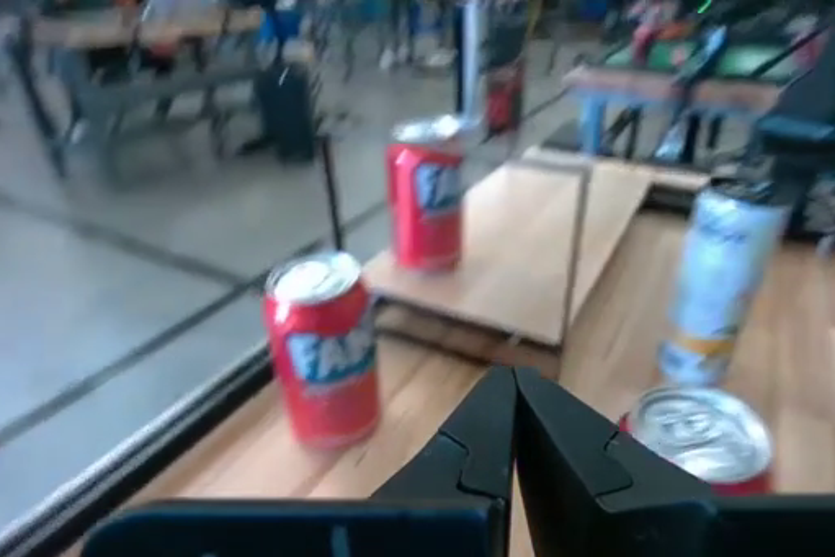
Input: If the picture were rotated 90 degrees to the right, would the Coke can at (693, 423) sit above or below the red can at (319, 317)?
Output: below
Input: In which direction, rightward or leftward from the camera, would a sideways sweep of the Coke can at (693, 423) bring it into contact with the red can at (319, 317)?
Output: leftward
